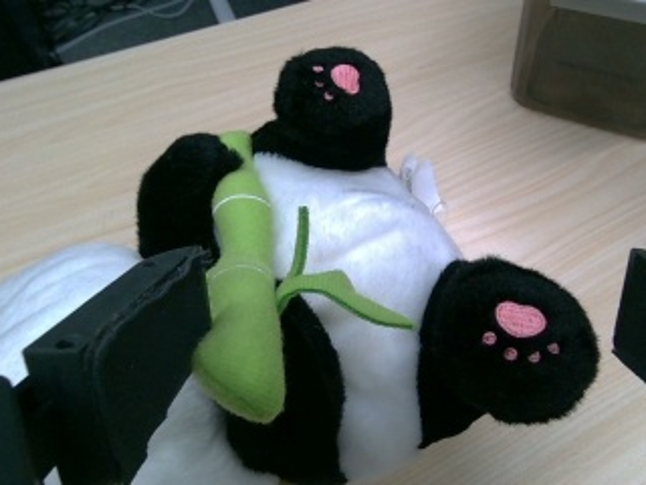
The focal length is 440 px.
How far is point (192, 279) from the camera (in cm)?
7.9
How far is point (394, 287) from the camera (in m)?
0.15
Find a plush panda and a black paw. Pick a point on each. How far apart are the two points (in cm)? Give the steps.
Plush panda: pixel (392, 389), depth ≈ 13.5 cm
Black paw: pixel (507, 338), depth ≈ 11.7 cm
Difference across the image ≈ 3.6 cm
Depth difference = 13.5 − 11.7 = 1.8 cm
Distance = √(difference across the image² + depth difference²) = √(3.6² + 1.8²) = 4.0 cm
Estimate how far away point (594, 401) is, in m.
0.21
